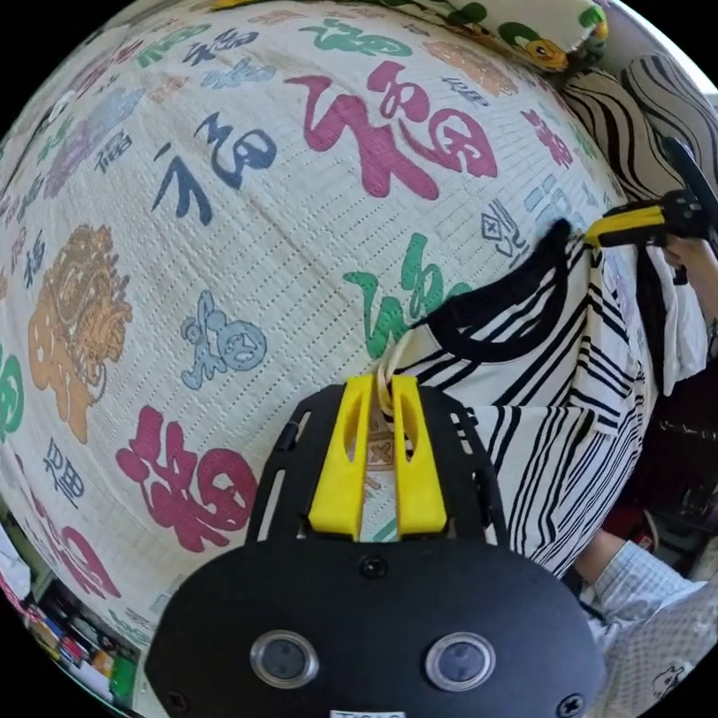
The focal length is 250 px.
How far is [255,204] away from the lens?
0.478 ft

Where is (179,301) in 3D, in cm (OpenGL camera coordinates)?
(-12.1, 4.0, -14.1)

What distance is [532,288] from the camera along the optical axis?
0.19 metres

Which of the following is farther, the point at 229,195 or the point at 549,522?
the point at 549,522

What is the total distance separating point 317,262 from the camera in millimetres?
157

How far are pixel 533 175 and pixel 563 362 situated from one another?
0.732 ft

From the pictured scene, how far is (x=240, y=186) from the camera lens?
0.466 feet

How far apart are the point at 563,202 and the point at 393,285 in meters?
0.28

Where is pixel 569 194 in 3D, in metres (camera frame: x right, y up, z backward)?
(0.280, 0.235, -0.218)

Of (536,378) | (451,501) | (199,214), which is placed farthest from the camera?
(536,378)

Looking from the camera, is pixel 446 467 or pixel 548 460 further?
pixel 548 460

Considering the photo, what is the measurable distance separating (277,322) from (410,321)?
9.0 cm

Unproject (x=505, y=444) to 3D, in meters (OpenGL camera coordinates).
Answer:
(0.128, -0.074, -0.186)

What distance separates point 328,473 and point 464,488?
4.3 centimetres

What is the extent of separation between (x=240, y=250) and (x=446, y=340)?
155 mm

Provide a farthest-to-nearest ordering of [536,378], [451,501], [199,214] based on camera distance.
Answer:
[536,378] → [199,214] → [451,501]

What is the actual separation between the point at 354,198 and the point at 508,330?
159 mm

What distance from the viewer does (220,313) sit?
14.7 centimetres

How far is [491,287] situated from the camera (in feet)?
0.59

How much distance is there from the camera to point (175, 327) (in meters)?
0.14

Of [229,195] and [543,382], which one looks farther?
[543,382]

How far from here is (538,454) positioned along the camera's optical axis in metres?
0.20

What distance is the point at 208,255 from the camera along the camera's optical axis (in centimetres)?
14.2
